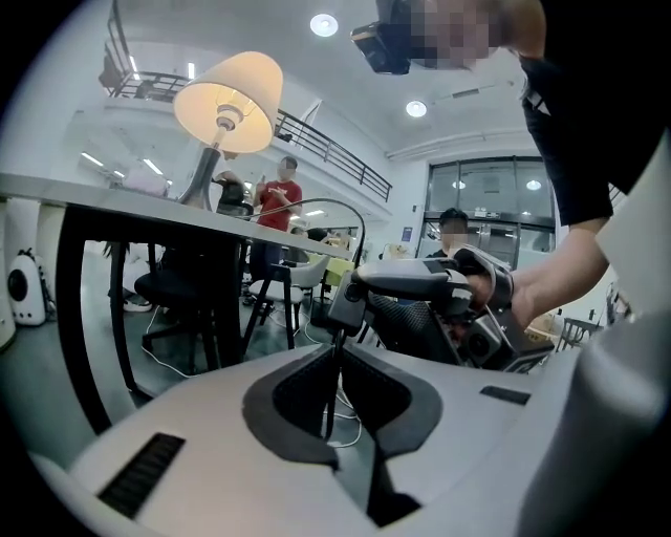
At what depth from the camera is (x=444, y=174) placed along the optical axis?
3.78m

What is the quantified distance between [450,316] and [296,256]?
1.75 meters

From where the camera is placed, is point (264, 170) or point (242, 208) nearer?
point (242, 208)

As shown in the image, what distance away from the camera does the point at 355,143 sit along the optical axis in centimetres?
377.6

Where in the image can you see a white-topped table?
[126,202]

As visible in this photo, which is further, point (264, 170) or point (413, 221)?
point (413, 221)

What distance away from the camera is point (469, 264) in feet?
0.43

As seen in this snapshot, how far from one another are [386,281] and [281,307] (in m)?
1.90

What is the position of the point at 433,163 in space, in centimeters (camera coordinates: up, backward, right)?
(323.1, -390.7, 303.2)

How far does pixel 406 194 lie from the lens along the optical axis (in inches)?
172.17

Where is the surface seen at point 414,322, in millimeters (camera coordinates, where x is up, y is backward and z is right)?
(-51, -133, 73)

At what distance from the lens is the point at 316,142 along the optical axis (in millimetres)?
3199

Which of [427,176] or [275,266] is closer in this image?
[275,266]

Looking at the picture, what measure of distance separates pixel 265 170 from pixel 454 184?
4.96 meters

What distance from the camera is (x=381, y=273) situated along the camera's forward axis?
12.2 cm

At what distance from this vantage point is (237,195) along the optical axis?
0.99 meters

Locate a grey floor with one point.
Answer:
(37,388)

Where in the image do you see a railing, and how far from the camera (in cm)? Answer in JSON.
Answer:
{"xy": [325, 146], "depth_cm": 331.6}

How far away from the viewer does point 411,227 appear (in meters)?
4.20

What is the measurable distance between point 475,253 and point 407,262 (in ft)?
0.26
